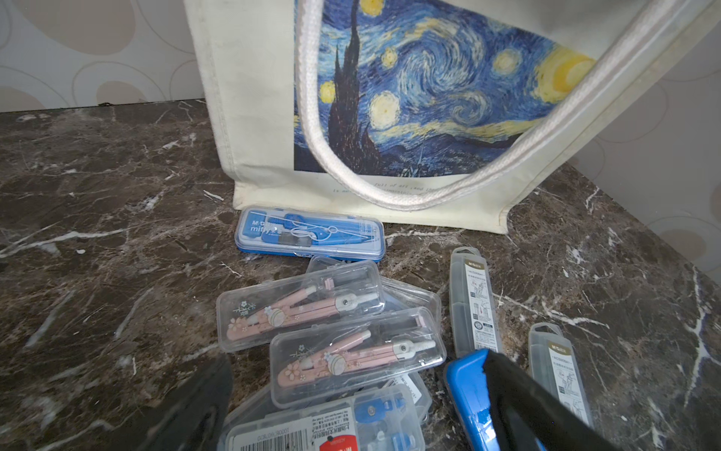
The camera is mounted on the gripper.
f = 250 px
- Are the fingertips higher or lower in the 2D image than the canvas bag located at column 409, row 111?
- In the 2D image, the fingertips appear lower than the canvas bag located at column 409, row 111.
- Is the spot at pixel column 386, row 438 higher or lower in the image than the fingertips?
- In the image, the spot at pixel column 386, row 438 appears lower than the fingertips.
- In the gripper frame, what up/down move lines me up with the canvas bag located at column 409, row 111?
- The gripper should go 2.8 inches up.
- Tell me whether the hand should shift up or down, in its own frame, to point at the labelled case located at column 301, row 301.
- It's down.
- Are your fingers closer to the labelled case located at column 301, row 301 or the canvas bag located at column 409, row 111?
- The labelled case is the nearer one.
